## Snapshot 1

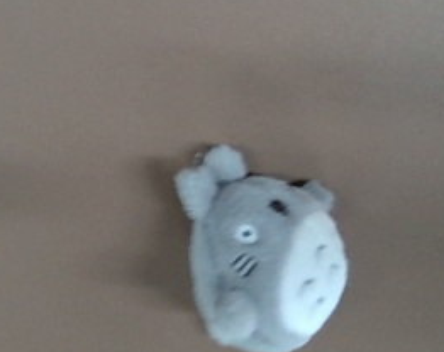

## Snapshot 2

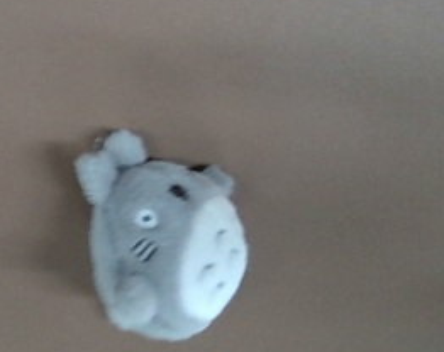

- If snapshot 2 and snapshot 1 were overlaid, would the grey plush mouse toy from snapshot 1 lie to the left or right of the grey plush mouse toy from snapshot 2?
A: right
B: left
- A
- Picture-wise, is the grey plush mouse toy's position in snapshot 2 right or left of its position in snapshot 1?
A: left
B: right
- A
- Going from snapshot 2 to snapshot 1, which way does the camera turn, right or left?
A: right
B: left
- B
